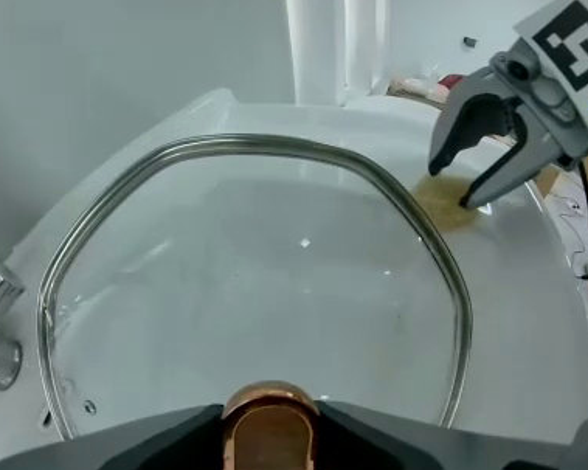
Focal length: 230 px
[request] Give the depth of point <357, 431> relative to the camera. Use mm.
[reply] 54
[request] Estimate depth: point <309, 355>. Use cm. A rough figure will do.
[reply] 24
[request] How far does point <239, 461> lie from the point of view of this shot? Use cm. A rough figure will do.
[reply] 6
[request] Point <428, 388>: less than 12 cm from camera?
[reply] No
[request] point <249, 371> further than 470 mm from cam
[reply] No
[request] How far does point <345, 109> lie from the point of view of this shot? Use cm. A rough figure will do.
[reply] 38
